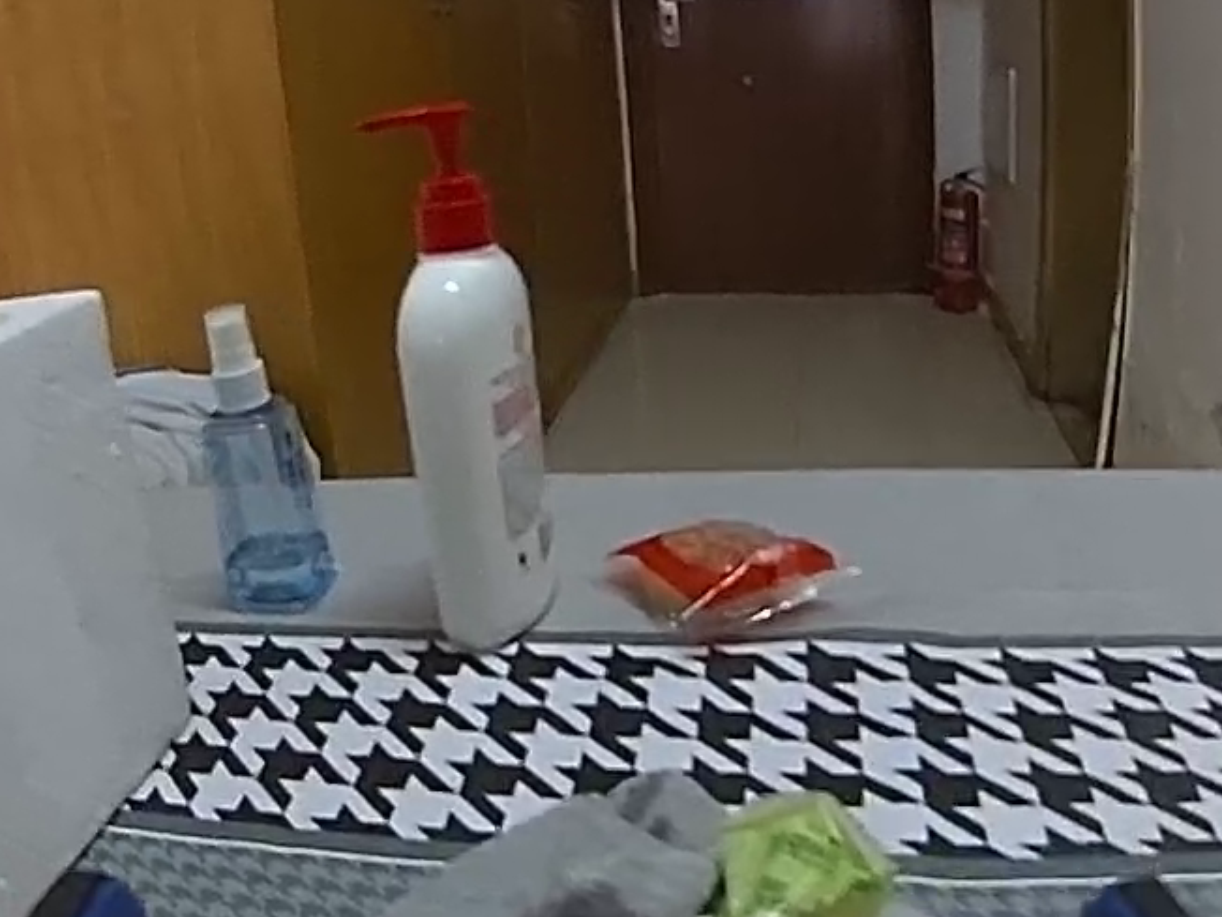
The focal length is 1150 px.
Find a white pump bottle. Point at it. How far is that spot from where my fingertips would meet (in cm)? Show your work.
Where the fingertips would meet: pixel (619, 873), depth ≈ 12.9 cm
White pump bottle: pixel (478, 426), depth ≈ 39.3 cm
Forward = object depth - fingertip depth = 39.3 - 12.9 = 26.4 cm
Right of the fingertips ≈ -4.6 cm
Down from the fingertips ≈ -8.1 cm
Straight-line distance = √(forward² + right² + down²) = √(26.4² + (-4.6)² + (-8.1)²) = 28.0 cm
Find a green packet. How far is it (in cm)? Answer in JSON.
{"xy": [788, 904], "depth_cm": 23.9}
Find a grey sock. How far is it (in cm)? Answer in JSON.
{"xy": [553, 908], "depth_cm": 23.7}
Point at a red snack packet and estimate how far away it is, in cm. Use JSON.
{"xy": [731, 576], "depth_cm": 41.5}
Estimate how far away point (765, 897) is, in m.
0.241
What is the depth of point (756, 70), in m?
3.498
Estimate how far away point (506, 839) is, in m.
0.306
